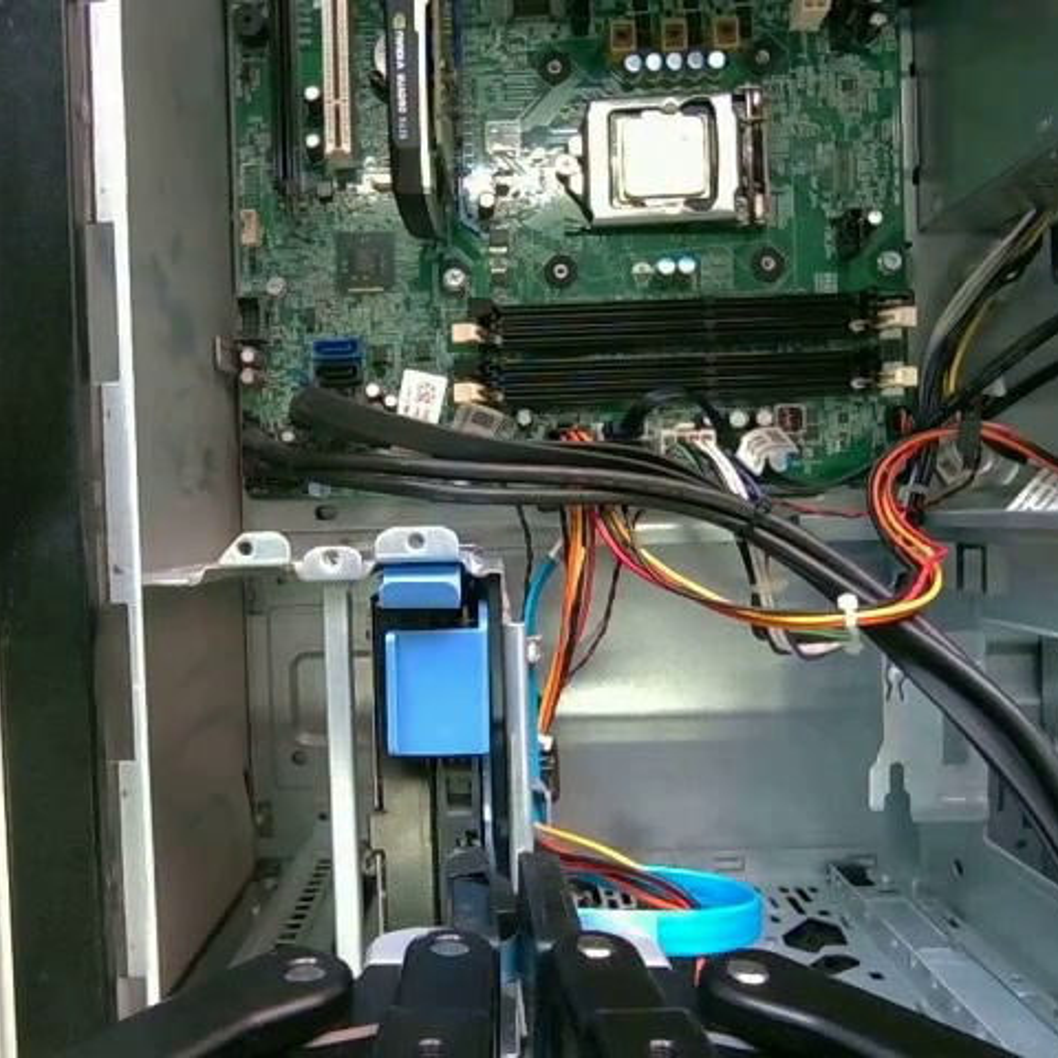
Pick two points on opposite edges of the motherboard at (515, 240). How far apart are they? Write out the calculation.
True span ≈ 24.4 cm
Edges: (236, 240), (904, 240)
Span in pixels = 904 - 236 = 668 px
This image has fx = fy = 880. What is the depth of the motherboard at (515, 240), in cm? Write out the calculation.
Depth = focal length * true span / span in pixels = 880 * 24.4 / 668 = 32.1 cm
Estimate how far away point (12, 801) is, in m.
0.169
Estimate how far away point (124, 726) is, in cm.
17.4
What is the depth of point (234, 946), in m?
0.267
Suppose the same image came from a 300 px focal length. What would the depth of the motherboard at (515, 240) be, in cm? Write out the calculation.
Depth = focal length * true span / span in pixels = 300 * 24.4 / 668 = 11.0 cm
